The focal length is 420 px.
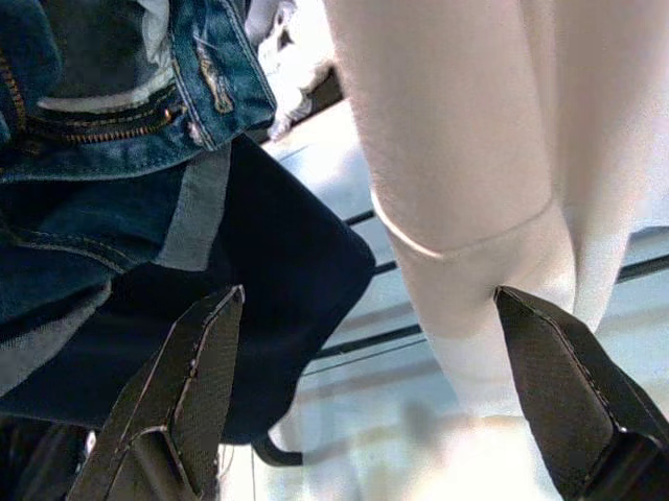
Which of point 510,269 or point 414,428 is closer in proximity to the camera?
point 510,269

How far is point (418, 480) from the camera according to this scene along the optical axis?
663 mm

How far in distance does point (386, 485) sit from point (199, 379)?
28.18 inches

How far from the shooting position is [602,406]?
0.229 ft

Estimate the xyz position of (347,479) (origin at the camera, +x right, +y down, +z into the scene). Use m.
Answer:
(0.021, 0.399, 0.717)

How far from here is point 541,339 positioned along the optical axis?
89 mm

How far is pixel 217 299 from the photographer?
9.9 cm

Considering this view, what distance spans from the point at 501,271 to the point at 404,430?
2.208 ft

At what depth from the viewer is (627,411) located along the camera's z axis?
6.8 cm

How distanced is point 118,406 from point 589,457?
0.08 meters

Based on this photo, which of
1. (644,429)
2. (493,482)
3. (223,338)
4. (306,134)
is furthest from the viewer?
(306,134)

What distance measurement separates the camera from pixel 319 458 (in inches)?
29.73

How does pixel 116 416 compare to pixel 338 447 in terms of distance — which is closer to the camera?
pixel 116 416

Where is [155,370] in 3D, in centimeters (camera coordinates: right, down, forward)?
(-3.3, 2.2, 7.6)

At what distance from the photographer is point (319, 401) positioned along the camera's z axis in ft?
2.61

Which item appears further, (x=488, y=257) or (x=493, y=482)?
(x=493, y=482)

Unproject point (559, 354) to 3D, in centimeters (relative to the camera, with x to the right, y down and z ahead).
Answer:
(4.4, 2.1, 8.2)

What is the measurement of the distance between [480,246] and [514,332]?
0.89 inches

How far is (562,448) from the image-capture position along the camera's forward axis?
0.08 metres

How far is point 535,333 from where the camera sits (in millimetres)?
92

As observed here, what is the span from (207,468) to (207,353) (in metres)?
0.02

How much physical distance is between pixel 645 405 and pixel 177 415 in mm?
77

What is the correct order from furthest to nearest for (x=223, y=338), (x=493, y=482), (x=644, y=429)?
1. (x=493, y=482)
2. (x=223, y=338)
3. (x=644, y=429)
